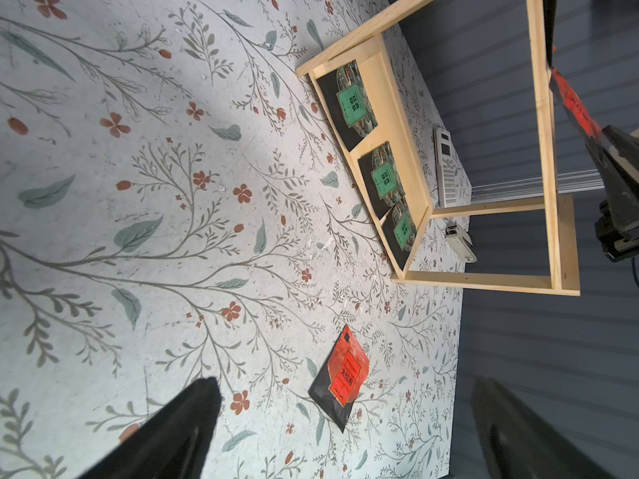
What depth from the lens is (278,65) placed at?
0.282 metres

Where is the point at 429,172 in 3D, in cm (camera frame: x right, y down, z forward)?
(23.9, -13.4, 55.8)

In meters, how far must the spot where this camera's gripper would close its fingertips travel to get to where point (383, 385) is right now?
0.353

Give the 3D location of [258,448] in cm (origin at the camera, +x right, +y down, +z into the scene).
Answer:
(-5.4, 17.7, 24.9)

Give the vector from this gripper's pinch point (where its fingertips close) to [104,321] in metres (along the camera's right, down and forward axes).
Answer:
(-0.141, -0.003, 0.084)

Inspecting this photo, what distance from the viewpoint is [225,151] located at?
238mm

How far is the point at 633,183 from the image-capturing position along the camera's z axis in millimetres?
205

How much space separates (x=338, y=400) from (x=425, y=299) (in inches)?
11.13

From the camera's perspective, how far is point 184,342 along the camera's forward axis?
210 millimetres

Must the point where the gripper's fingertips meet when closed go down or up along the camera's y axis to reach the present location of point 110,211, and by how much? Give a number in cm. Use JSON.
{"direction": "up", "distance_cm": 6.7}

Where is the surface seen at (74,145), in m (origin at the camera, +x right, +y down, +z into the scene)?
(-0.144, -0.052, 0.173)

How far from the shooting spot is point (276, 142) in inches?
10.90

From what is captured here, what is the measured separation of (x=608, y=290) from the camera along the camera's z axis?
21.62 inches

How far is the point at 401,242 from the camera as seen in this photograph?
0.396 m

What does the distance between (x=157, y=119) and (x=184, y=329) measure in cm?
14.5

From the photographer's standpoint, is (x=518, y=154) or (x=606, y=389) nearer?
(x=606, y=389)

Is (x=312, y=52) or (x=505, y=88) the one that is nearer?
(x=312, y=52)

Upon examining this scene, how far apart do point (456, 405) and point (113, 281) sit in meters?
0.760

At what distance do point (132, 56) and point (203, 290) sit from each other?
0.161 meters

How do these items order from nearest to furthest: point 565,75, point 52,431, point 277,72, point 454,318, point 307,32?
point 52,431
point 277,72
point 307,32
point 565,75
point 454,318

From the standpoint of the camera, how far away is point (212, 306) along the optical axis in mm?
226

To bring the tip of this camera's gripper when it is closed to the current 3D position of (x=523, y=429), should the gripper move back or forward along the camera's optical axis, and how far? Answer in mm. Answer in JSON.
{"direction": "back", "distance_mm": 30}

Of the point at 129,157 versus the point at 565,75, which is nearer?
the point at 129,157

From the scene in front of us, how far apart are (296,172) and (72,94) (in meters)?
0.172

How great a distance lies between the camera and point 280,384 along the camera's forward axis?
268 mm

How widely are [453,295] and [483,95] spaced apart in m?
0.439

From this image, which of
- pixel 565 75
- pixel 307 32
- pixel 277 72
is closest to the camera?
pixel 277 72
